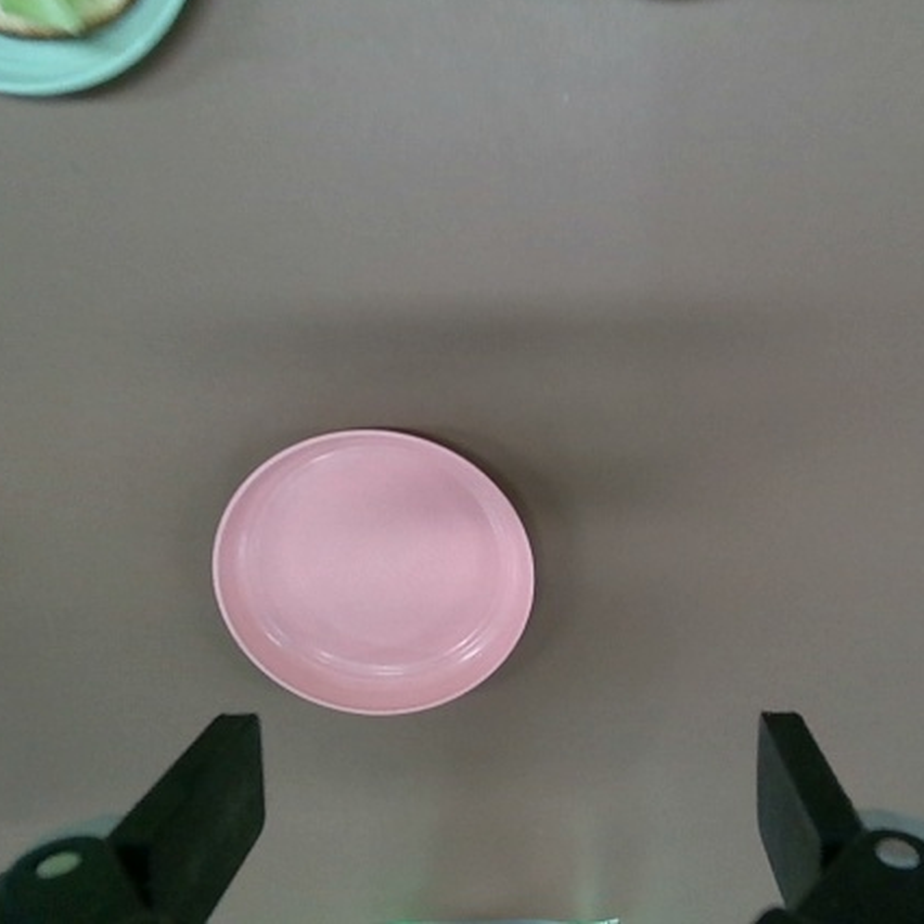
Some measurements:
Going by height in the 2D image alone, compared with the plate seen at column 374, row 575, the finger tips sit lower.
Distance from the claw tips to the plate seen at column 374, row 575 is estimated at 15.8 inches.
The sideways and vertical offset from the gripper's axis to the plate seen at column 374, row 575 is 4.5 inches to the left and 3.0 inches down.
